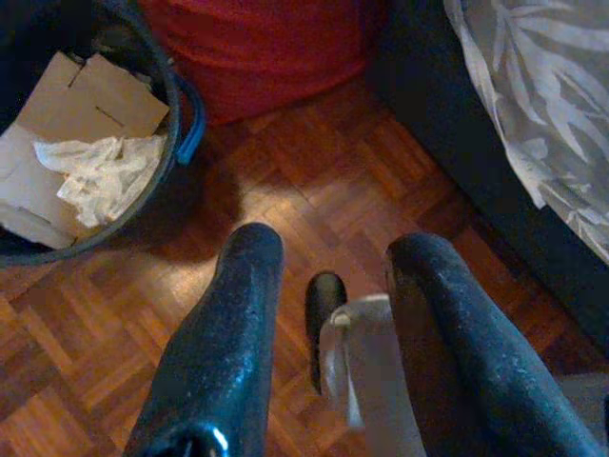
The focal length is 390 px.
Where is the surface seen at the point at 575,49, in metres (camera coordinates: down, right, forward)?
(-0.165, 0.251, 0.352)

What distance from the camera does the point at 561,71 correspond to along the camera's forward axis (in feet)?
1.221

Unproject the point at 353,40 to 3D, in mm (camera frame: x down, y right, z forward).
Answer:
(-292, 76, 594)

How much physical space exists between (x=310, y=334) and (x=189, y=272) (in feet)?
0.750

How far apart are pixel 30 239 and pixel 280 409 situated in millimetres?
438

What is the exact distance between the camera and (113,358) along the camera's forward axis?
2.076 ft

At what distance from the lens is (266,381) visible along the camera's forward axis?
0.064 metres

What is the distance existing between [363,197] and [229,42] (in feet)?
1.088

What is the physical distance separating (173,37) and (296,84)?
0.211 metres

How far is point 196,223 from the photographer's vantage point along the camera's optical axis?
2.181 ft

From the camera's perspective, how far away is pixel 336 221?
675mm

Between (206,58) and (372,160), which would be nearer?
(206,58)

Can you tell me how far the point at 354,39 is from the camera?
0.592m

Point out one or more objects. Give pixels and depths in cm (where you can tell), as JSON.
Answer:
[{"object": "parquet floor", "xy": [314, 190], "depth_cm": 68.1}, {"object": "black bin", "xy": [106, 224]}]

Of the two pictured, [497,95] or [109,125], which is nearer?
[497,95]

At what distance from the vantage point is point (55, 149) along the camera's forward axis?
1.685 ft

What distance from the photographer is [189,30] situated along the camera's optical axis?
46.7cm
